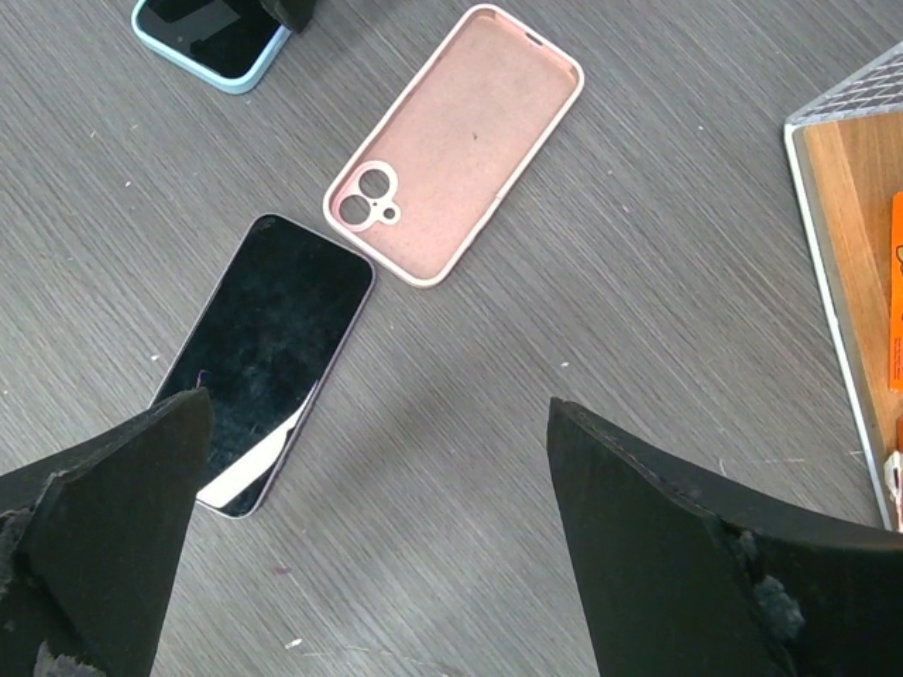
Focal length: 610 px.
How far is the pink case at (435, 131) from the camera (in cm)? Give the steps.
Physical span ≈ 7.7 cm
Endpoints: (395, 101), (511, 187)
Span in pixels = √((511 − 395)² + (187 − 101)²) = 144 px
Distance from the camera = focal length × physical span ÷ span in pixels = 610 × 7.7 ÷ 144 = 32.6 cm
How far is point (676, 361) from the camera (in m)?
0.318
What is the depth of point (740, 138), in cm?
33.3
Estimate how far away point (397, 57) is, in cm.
33.6
